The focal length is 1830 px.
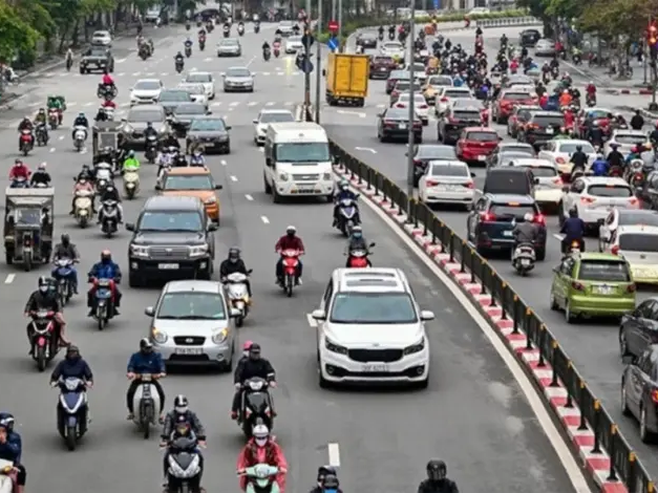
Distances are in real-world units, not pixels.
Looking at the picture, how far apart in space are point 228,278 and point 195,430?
12.3m

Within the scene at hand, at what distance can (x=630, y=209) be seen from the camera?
41.1 metres

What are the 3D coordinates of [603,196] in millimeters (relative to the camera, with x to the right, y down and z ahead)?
(6946, -1259, 46254)

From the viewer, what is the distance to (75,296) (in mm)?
36061

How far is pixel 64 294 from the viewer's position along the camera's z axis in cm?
3487

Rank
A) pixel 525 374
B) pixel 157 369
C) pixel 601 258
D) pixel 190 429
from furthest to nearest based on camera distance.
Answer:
1. pixel 601 258
2. pixel 525 374
3. pixel 157 369
4. pixel 190 429

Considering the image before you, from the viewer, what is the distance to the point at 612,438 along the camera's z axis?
71.2 ft

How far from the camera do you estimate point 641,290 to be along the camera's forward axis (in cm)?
3765

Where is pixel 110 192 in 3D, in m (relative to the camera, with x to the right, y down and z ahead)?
(-5.35, -1.32, 44.68)

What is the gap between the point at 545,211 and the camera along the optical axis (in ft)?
167

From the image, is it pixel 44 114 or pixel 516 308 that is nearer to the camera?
pixel 516 308

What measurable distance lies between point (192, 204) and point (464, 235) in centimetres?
981

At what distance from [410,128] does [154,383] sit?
87.5ft

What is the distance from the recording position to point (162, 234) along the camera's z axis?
122ft

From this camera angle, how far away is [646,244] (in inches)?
1487

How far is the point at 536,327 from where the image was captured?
29078 millimetres

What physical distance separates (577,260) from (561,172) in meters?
22.2

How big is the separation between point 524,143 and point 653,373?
41.9m

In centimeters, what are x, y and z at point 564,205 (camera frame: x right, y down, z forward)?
(608, -107, 4737)

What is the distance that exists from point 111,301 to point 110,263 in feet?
2.39

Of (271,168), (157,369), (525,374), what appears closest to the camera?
(157,369)

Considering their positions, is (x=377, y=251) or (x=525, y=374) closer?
(x=525, y=374)

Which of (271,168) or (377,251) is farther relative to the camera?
(271,168)
